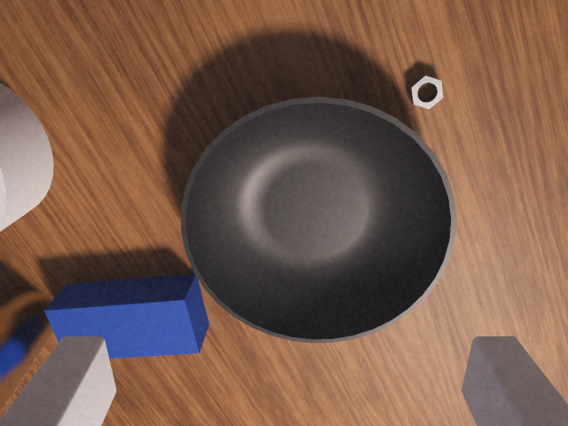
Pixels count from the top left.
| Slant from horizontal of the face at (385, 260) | 37 deg |
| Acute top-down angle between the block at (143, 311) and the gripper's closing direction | 8 deg |
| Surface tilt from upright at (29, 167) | 0 deg |
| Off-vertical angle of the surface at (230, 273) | 41 deg |
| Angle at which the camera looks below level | 65 deg |
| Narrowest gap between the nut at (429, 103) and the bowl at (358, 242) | 0.023 meters |
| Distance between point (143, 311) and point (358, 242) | 0.148 meters |
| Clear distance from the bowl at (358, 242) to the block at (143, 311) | 0.020 meters |
